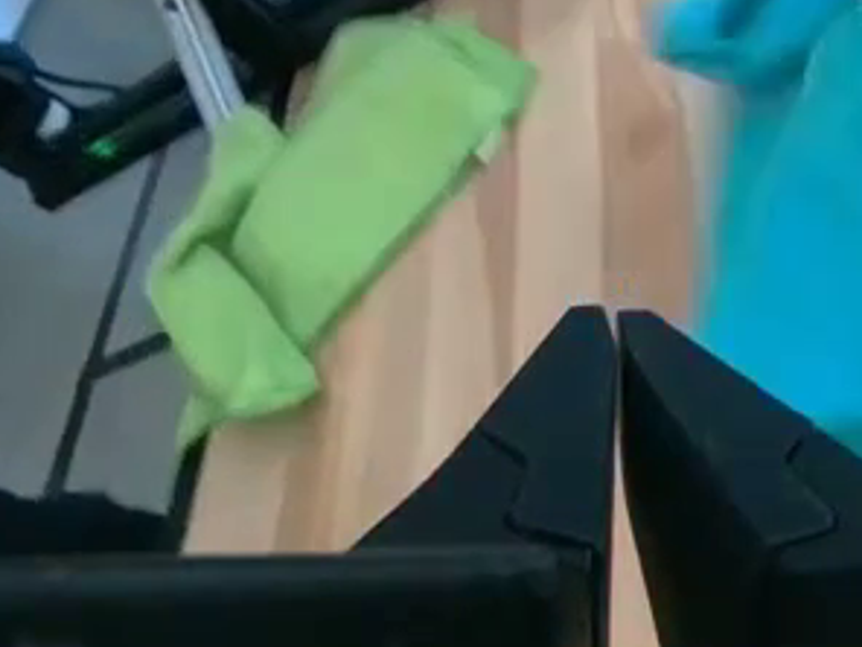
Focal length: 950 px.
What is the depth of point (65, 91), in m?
0.747
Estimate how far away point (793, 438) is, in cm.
7.4
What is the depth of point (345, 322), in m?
0.465
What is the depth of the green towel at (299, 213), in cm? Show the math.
True size ~ 21.9 cm
Opposite edges: (187, 366), (437, 25)
Size in the image = sqrt((437 - 187)**2 + (366 - 25)**2) = 423 px
Depth = focal length * true size / size in the image = 950 * 21.9 / 423 = 49.2 cm
